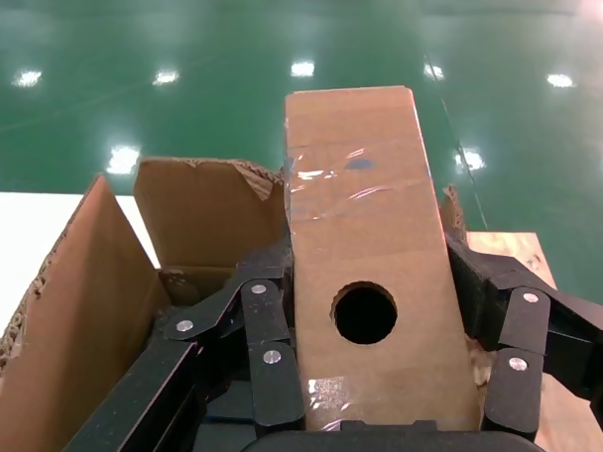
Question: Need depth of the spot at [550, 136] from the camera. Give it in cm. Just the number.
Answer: 181.8

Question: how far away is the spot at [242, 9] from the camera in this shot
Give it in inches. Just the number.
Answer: 91.1

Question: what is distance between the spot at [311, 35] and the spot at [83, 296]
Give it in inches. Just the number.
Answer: 83.7

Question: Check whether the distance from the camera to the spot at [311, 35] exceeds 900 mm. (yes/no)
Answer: Yes.

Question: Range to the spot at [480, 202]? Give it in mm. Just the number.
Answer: 1606

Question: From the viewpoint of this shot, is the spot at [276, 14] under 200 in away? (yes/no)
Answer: Yes.

